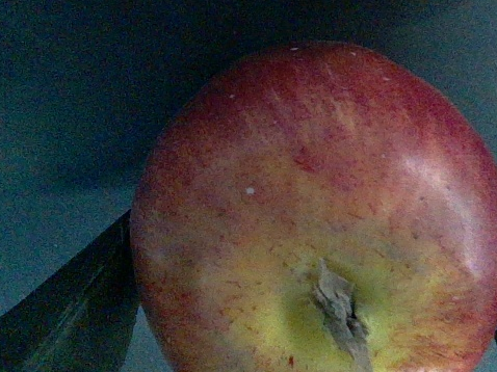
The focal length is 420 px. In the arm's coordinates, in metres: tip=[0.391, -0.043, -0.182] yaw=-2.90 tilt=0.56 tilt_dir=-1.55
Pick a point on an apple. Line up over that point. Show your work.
Apple: at (321, 186)
Going straight down, the gripper lands at: (307, 220)
Error right in the image ≈ -0.007 m, ignoring height (the point only appears right of the landing spot because of the viewpoint)
Error up in the image ≈ 0.013 m
Image right, in the arm's axes = (cos(yaw), sin(yaw)) = (cos(-2.90), sin(-2.90)) = (-0.971, -0.239)
Image up, in the arm's axes = (-sin(yaw), cos(yaw)) = (0.239, -0.971)
Move = error right * image right + error up * image up = -0.007 * (-0.971, -0.239) + 0.013 * (0.239, -0.971) = (0.010, -0.011) m
New position = tip + move = (0.391, -0.043) + (0.010, -0.011) = (0.401, -0.054) m
Distance to move = sqrt(0.010^2 + (-0.011)^2) = 0.015 m
Lined up to begin with (within 0.02 m)? 0.015 < 0.02, so yes
